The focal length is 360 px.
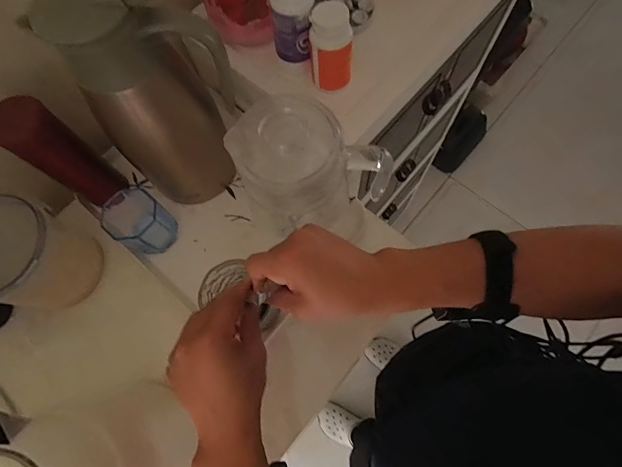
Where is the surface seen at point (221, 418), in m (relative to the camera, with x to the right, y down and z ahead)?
(-0.070, 0.145, 0.285)

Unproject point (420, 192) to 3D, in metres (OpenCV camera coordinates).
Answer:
(0.518, -0.193, 1.688)

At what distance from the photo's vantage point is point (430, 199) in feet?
5.551

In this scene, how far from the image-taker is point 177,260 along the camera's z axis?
511mm

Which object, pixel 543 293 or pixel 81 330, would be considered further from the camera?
pixel 81 330

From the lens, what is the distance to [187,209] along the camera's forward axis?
0.532 metres

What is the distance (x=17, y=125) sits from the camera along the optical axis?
1.255ft

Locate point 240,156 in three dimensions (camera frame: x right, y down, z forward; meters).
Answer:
(-0.064, -0.069, 0.325)

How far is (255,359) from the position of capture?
331mm

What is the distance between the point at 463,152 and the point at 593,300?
1.652 meters

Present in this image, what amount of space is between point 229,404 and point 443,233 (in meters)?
1.597

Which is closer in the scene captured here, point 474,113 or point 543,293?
point 543,293

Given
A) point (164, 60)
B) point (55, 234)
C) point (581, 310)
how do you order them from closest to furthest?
point (581, 310) → point (164, 60) → point (55, 234)

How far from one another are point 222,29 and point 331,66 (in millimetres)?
164

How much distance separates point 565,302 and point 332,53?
1.116ft

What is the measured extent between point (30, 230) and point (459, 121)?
174.5 cm

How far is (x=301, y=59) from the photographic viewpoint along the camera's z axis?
1.492ft

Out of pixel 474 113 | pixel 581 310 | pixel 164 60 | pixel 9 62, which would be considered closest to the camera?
pixel 581 310

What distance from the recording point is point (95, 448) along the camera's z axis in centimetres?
29.3

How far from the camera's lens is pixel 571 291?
0.981 ft

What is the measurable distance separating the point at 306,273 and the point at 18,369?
45.8cm

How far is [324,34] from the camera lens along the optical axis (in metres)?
0.386

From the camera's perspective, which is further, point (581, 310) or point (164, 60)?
point (164, 60)
